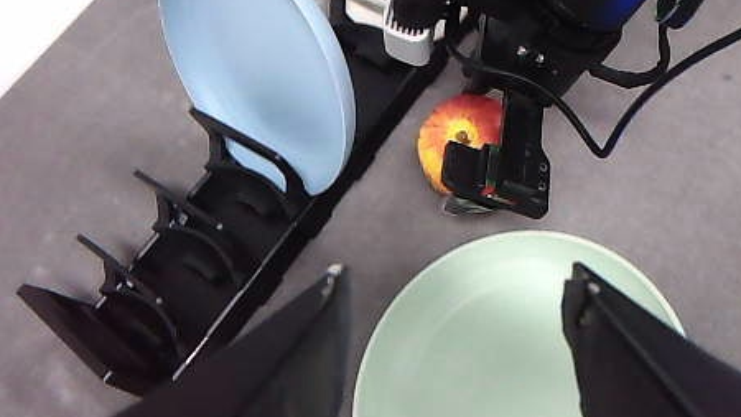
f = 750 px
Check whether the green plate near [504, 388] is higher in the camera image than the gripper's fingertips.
No.
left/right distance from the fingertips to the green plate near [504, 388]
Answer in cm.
2.8 cm right.
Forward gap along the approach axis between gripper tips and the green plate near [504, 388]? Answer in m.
Looks like 0.262 m.
